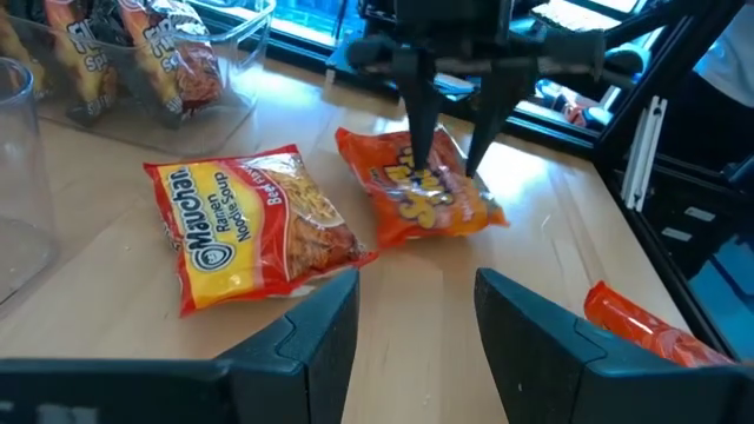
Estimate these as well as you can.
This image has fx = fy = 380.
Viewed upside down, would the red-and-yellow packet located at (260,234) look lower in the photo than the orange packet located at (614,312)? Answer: Yes
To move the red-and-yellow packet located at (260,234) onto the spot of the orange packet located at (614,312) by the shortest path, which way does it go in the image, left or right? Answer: Right
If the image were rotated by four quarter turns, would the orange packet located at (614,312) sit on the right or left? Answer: Right
